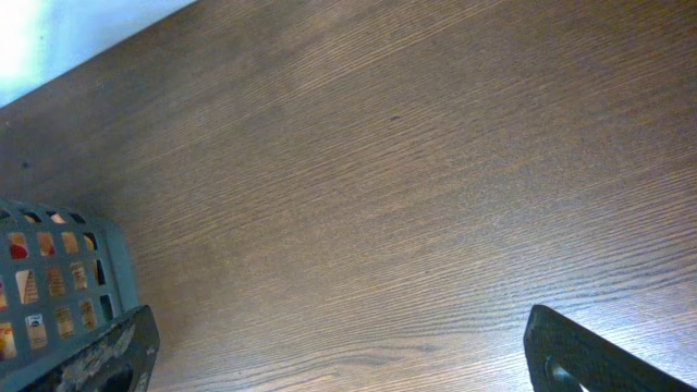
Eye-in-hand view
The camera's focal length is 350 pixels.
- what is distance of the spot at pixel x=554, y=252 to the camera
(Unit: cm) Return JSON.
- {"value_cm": 30}
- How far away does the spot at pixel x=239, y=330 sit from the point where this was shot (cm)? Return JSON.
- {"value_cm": 36}
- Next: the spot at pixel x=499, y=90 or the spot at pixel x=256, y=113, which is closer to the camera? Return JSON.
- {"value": "spot at pixel x=499, y=90"}
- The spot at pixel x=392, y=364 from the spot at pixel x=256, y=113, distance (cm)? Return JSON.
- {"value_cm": 28}
